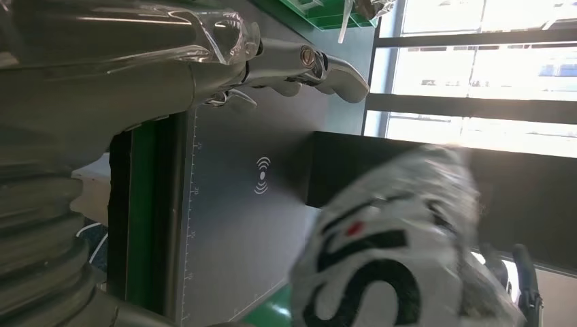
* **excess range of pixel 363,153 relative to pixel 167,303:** 19 centimetres
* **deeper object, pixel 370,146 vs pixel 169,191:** Pixel 370,146
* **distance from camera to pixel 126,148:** 27 centimetres
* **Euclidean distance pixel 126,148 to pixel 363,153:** 35 centimetres
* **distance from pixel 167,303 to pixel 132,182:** 13 centimetres
